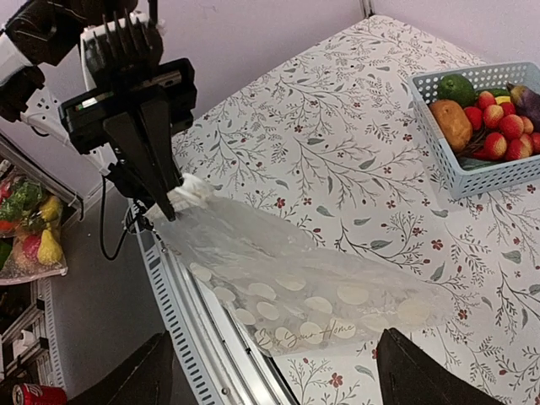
the brown potato @ (455, 122) approach-axis distance ahead of gripper - 29.9 centimetres
TCP lateral offset to the light-blue basket @ (498, 177) - 31.6 centimetres right
left or right from the fingertips to the brown potato @ (455, 122) - right
the brown potato @ (455, 122) vert. offset from the gripper's centerline, wrist cam - 4.2 centimetres up
